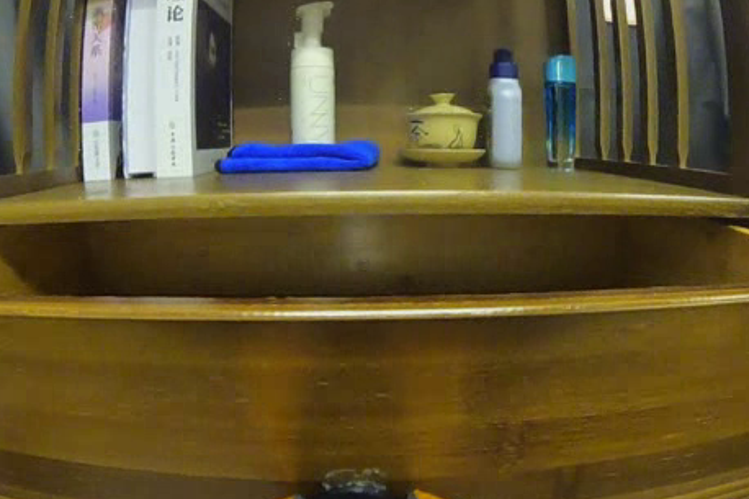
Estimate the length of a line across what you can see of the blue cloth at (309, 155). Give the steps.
Real size ≈ 14.3 cm
Opposite edges: (221, 158), (378, 154)
Apparent size = √((378 - 221)² + (158 - 154)²) = 157 px
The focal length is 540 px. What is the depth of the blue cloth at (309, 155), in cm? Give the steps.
Distance from the camera = focal length × real size / apparent size = 540 × 14.3 / 157 = 49.2 cm
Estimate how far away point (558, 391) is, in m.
0.141
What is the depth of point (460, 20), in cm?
57.1
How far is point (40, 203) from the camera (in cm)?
28.8
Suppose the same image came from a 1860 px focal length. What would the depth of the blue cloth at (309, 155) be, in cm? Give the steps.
Distance from the camera = focal length × real size / apparent size = 1860 × 14.3 / 157 = 169.4 cm
